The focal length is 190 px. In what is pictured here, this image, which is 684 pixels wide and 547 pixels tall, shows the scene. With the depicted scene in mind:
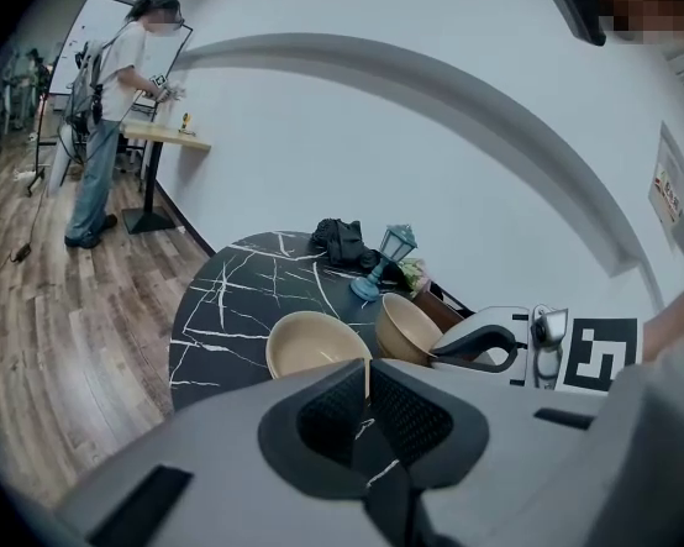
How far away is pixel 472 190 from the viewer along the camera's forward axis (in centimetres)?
57.0

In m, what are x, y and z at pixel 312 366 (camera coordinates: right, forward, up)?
(-0.036, 0.208, -0.109)

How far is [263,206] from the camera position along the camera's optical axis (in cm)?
94.8

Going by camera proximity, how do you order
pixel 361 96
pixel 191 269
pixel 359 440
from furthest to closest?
pixel 191 269 → pixel 361 96 → pixel 359 440

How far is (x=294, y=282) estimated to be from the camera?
0.344 meters

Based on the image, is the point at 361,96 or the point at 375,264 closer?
the point at 375,264

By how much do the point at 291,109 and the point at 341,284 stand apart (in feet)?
3.123

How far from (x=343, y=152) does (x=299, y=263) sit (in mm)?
599

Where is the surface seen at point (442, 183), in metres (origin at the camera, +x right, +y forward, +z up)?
(0.380, 0.607, 0.349)

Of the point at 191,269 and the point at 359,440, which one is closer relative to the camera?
the point at 359,440

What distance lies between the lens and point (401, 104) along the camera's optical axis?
1.881ft

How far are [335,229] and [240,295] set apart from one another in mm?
322

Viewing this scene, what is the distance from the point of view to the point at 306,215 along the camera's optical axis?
33.90 inches

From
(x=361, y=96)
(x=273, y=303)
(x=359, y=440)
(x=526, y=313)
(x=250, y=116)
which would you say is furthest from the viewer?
(x=250, y=116)

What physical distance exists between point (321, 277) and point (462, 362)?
312 millimetres

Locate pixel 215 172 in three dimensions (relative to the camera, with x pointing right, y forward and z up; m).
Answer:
(-0.859, 1.042, 0.663)

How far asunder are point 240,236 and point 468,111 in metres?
1.319

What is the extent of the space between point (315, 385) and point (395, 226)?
0.351m

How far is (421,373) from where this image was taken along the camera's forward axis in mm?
81

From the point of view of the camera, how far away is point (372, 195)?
723mm

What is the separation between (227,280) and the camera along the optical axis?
26.3cm

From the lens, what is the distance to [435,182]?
616 mm

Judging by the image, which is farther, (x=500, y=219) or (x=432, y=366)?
(x=500, y=219)
